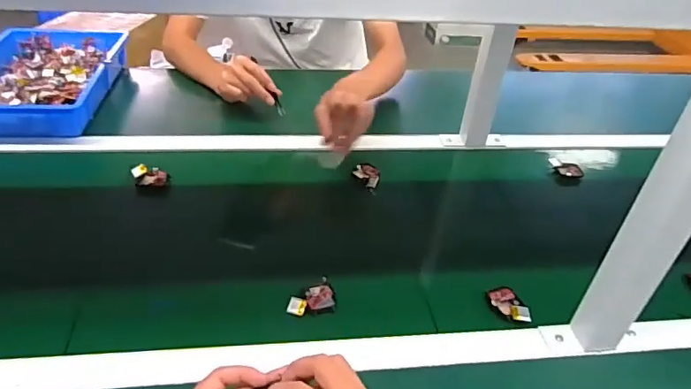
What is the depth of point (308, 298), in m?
0.600
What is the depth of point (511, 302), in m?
0.626
